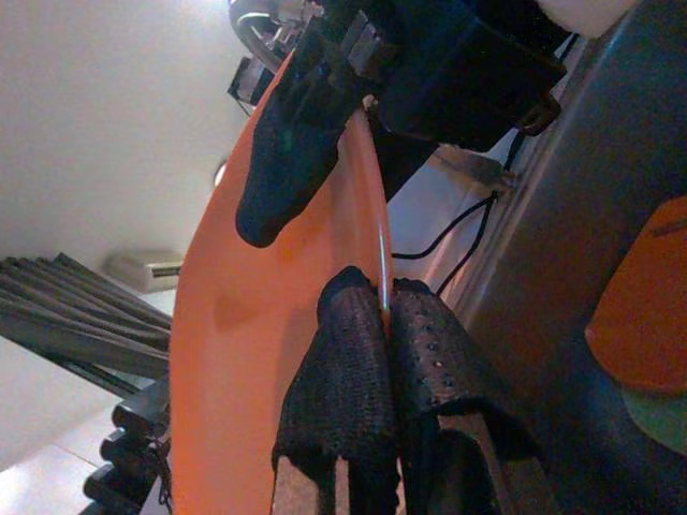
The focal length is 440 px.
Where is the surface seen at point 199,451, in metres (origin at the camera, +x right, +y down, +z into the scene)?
(-0.068, 0.090, 0.202)

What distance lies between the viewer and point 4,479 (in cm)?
90.9

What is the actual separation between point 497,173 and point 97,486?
762mm

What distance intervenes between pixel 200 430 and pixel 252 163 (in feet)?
0.448

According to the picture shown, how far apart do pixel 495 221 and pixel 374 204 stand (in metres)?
0.435

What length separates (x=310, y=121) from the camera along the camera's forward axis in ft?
0.398

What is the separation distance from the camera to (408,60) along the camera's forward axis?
0.097 m

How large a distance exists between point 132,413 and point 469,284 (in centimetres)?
54.1

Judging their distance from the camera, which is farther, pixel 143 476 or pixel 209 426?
pixel 143 476

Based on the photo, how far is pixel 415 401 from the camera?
0.062 metres

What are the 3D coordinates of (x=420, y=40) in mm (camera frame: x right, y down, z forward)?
(16, -48, 92)

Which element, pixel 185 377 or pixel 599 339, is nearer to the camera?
pixel 185 377

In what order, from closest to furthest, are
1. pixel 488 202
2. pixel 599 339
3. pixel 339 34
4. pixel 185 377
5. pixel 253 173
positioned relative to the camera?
pixel 339 34 → pixel 253 173 → pixel 185 377 → pixel 599 339 → pixel 488 202

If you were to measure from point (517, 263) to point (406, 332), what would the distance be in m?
0.422

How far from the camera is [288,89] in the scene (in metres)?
0.123

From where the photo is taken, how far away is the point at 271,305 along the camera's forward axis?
0.575ft

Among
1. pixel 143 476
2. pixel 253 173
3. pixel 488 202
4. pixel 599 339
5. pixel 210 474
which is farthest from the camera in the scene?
pixel 143 476

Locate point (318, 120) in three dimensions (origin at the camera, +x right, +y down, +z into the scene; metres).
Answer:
(-0.007, -0.039, 0.120)

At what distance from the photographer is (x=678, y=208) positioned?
1.337ft

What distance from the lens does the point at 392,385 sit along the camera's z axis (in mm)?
68

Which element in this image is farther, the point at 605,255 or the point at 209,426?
the point at 605,255

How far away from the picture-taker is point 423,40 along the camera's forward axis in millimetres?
92

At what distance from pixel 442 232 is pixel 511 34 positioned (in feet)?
1.416
